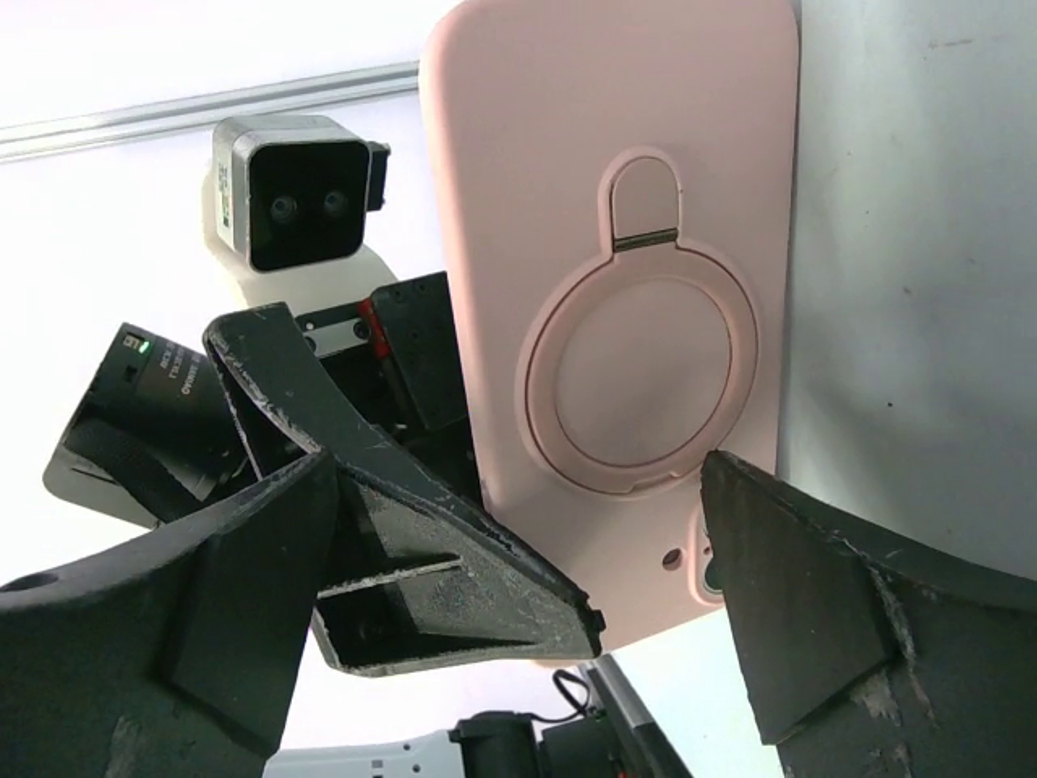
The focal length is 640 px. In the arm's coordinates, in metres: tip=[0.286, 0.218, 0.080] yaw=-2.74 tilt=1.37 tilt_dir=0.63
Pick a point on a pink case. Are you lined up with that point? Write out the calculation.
Pink case: at (613, 136)
Going straight down, the gripper lands at: (520, 465)
Gap right in the image ≈ -0.040 m, ignoring height (the point only appears right of the landing spot because of the viewpoint)
Gap up in the image ≈ 0.057 m
Image right, in the arm's axes = (cos(yaw), sin(yaw)) = (cos(-2.74), sin(-2.74)) = (-0.920, -0.391)
Image up, in the arm's axes = (-sin(yaw), cos(yaw)) = (0.391, -0.920)
Move = gap right × image right + gap up × image up = -0.040 × (-0.920, -0.391) + 0.057 × (0.391, -0.920) = (0.059, -0.037) m
Goal = tip + move = (0.286, 0.218) + (0.059, -0.037) = (0.345, 0.181) m
Length of the move = √(0.059² + (-0.037)²) = 0.070 m
Lined up (within 0.02 m)? 0.070 ≥ 0.02, so no
